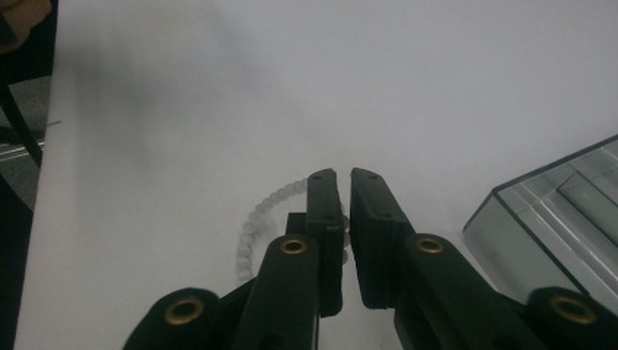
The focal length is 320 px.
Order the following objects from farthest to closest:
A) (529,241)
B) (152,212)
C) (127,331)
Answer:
(152,212)
(127,331)
(529,241)

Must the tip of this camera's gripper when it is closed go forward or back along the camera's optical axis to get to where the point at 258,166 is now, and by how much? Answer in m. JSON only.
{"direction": "forward", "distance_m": 0.072}

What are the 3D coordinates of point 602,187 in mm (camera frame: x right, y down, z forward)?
(162, 7, 173)

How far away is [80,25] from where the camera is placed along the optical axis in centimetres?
27.3

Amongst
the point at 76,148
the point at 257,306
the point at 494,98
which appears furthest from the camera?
the point at 494,98

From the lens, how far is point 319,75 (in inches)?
9.23

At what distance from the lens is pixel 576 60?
0.245m

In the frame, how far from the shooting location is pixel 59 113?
0.691 ft

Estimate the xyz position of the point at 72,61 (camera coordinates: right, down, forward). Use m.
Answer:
(-0.183, -0.087, 0.243)

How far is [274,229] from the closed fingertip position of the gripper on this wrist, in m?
0.059

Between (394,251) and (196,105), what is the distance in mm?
183

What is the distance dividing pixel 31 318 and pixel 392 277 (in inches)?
6.18

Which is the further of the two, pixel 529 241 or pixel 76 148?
pixel 76 148

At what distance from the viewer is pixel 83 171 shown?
0.599 feet

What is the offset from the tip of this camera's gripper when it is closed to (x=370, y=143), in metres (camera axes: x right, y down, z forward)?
(0.030, -0.026, 0.083)

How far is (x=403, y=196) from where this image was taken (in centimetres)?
17.3

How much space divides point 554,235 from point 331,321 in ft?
0.392

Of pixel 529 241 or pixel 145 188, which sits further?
pixel 145 188

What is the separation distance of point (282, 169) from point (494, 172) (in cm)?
12.3

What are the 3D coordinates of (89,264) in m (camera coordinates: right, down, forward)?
(-0.105, 0.043, 0.150)

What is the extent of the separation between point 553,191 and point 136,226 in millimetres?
214

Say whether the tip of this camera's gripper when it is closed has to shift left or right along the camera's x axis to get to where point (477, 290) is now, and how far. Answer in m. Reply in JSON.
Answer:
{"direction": "right", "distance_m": 0.021}

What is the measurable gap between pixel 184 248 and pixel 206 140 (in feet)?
0.232

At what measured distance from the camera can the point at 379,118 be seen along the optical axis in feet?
0.684

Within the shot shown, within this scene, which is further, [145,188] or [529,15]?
[529,15]

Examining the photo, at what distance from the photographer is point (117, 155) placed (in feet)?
0.621

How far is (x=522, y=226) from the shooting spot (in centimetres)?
11.2
